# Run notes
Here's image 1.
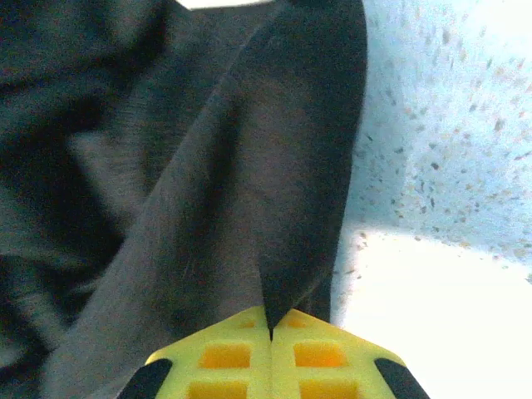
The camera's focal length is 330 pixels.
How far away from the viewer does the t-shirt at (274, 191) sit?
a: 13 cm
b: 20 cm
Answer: a: 13 cm
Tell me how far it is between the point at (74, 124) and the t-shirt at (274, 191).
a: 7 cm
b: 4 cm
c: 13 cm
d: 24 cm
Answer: c: 13 cm
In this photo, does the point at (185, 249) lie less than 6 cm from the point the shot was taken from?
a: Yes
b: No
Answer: b: No
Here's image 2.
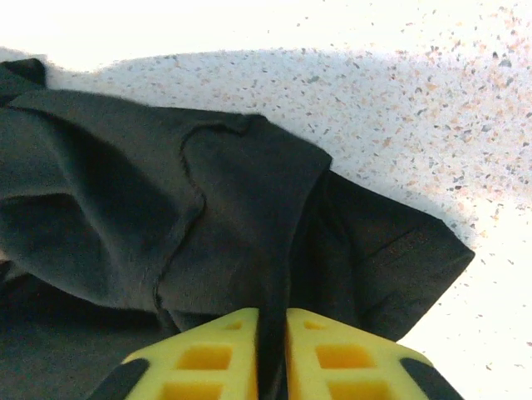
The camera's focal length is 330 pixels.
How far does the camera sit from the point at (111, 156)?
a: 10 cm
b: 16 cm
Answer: b: 16 cm
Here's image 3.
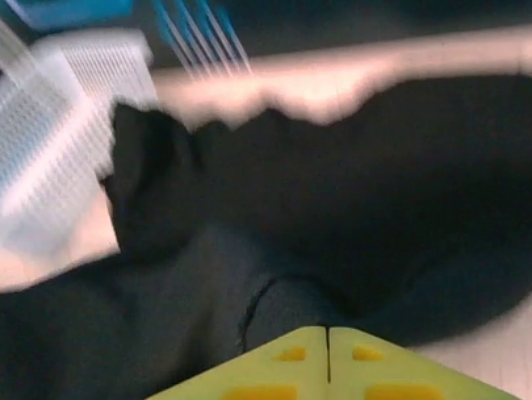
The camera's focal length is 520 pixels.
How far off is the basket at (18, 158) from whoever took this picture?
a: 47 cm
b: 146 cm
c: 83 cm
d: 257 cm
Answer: c: 83 cm
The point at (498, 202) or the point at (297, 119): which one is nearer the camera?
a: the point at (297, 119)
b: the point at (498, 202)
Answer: b: the point at (498, 202)
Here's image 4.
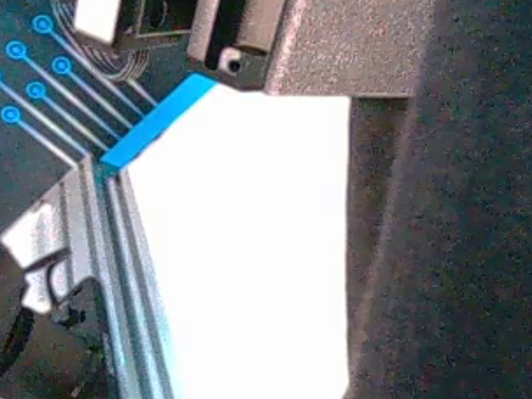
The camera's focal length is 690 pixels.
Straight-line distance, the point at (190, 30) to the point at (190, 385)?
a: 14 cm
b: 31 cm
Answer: b: 31 cm
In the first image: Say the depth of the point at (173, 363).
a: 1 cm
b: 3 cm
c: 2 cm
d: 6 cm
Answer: d: 6 cm
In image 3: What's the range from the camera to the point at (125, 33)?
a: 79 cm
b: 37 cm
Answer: a: 79 cm
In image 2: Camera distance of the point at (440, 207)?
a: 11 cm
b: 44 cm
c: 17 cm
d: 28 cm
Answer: c: 17 cm
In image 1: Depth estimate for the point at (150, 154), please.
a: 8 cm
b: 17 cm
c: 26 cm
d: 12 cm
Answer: b: 17 cm
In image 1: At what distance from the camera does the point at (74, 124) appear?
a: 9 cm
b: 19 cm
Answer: b: 19 cm
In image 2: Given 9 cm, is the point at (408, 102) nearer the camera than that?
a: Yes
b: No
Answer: b: No
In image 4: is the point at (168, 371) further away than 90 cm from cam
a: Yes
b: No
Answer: b: No
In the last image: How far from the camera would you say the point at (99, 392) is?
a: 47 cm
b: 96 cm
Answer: a: 47 cm
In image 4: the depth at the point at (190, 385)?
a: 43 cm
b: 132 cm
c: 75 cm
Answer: a: 43 cm
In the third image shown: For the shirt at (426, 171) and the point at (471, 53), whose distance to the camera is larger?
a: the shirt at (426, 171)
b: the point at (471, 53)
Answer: b: the point at (471, 53)
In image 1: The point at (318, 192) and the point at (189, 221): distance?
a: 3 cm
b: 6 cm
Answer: b: 6 cm
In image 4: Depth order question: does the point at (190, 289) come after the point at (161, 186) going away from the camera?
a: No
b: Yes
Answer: a: No
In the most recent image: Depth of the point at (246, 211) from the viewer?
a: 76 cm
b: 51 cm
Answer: b: 51 cm
